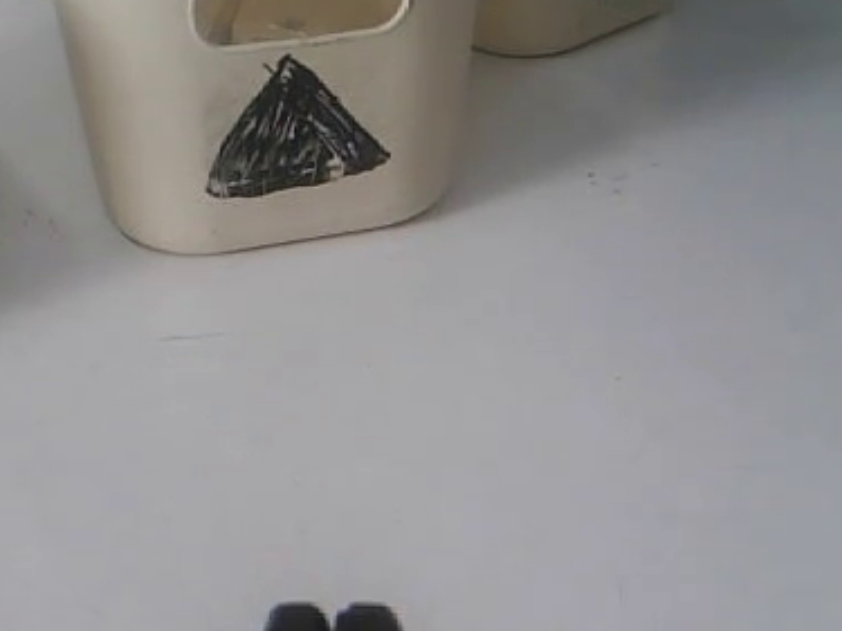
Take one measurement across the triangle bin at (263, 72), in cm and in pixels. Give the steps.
True size ≈ 15.8 cm
Edge pixels: (72, 78), (465, 78)
Size in pixels = 465 − 72 = 393 px
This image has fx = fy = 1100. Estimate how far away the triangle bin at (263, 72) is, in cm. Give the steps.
Depth = focal length × true size ÷ size in pixels = 1100 × 15.8 ÷ 393 = 44.2 cm
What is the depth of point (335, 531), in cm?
33.5
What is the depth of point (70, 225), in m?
0.49
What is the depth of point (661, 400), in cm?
38.2
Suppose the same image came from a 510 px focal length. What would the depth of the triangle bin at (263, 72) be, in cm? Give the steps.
Depth = focal length × true size ÷ size in pixels = 510 × 15.8 ÷ 393 = 20.5 cm
